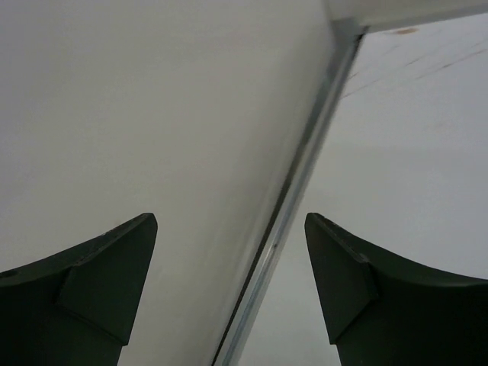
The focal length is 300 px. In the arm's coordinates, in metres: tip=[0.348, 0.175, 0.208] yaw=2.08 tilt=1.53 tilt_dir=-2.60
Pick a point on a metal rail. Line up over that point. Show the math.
Metal rail: pixel (305, 168)
Spot straight below the gripper: (332, 307)
Gap right in the image ≈ -0.007 m
Gap up in the image ≈ 0.181 m
Image right, in the arm's axes = (cos(yaw), sin(yaw)) = (cos(2.08), sin(2.08)) = (-0.487, 0.873)
Image up, in the arm's axes = (-sin(yaw), cos(yaw)) = (-0.873, -0.487)
Move = gap right · image right + gap up · image up = -0.007 · (-0.487, 0.873) + 0.181 · (-0.873, -0.487) = (-0.155, -0.094) m
Target = tip + move = (0.348, 0.175) + (-0.155, -0.094) = (0.193, 0.081) m
Distance to move = √((-0.155)² + (-0.094)²) = 0.181 m
Already lined up (within 0.02 m)? 0.181 ≥ 0.02, so no
